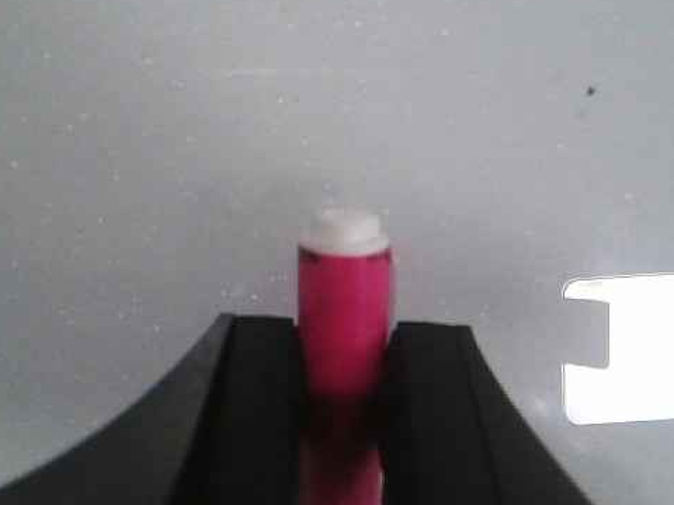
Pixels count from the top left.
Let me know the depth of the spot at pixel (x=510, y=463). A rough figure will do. The depth of the spot at pixel (x=510, y=463) is 84 mm.
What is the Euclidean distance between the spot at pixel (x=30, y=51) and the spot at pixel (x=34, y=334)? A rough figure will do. Between the spot at pixel (x=30, y=51) and the spot at pixel (x=34, y=334), the distance is 51 mm.
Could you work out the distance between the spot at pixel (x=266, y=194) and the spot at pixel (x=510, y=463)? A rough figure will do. Between the spot at pixel (x=266, y=194) and the spot at pixel (x=510, y=463), the distance is 63 mm.
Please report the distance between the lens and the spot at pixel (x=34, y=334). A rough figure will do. Measured from the camera, the spot at pixel (x=34, y=334) is 128 mm away.
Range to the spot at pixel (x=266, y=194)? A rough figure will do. The spot at pixel (x=266, y=194) has a depth from the camera of 123 mm.
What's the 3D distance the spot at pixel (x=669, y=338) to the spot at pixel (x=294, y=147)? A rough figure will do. As the crow flies, the spot at pixel (x=669, y=338) to the spot at pixel (x=294, y=147) is 78 mm.
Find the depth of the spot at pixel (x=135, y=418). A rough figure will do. The camera sees the spot at pixel (x=135, y=418) at a depth of 84 mm.
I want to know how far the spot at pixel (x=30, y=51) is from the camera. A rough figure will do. From the look of it, the spot at pixel (x=30, y=51) is 118 mm from the camera.
